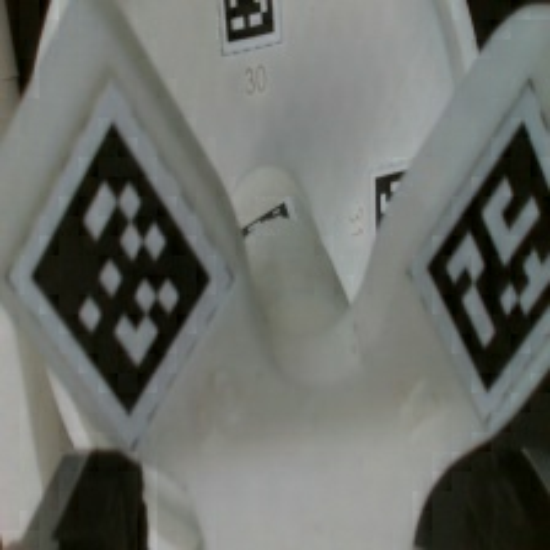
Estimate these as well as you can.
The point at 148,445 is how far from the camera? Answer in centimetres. 6.7 cm
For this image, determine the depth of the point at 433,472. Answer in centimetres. 7.4 cm
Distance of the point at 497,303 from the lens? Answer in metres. 0.068 m
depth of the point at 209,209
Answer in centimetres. 6.2 cm
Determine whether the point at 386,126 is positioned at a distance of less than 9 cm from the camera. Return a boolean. false
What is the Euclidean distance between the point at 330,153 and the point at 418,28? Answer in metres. 0.049 m
